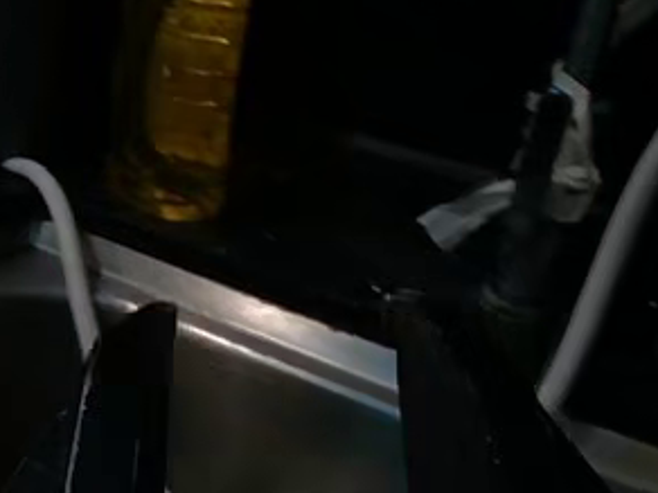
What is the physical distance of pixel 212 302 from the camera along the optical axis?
0.485 m

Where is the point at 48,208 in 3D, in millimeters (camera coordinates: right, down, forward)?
(-165, -23, 516)

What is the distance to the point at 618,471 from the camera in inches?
16.41

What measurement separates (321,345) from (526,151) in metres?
0.141

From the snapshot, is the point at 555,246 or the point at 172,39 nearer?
the point at 555,246

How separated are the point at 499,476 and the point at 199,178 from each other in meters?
0.461

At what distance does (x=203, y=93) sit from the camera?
0.513 metres

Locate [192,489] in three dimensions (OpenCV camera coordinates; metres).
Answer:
(-0.075, 0.132, 0.494)

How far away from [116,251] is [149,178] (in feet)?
0.169

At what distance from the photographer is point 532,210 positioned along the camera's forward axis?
0.416 metres

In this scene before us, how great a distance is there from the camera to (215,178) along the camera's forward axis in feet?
1.734

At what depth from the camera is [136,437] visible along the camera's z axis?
0.079 m

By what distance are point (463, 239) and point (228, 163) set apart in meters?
0.159

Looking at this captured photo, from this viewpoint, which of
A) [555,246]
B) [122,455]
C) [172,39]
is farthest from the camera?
[172,39]

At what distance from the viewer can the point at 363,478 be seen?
45.5 cm

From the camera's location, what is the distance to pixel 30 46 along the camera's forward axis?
531 millimetres

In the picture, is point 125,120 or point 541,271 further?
point 125,120

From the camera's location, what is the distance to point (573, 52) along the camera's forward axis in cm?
42.4

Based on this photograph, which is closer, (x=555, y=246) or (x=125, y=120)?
(x=555, y=246)

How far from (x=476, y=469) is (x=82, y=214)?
18.66 inches

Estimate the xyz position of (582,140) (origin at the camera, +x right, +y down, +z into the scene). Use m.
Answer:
(0.107, -0.046, 0.402)

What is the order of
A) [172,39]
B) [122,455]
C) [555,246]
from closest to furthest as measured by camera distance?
[122,455]
[555,246]
[172,39]
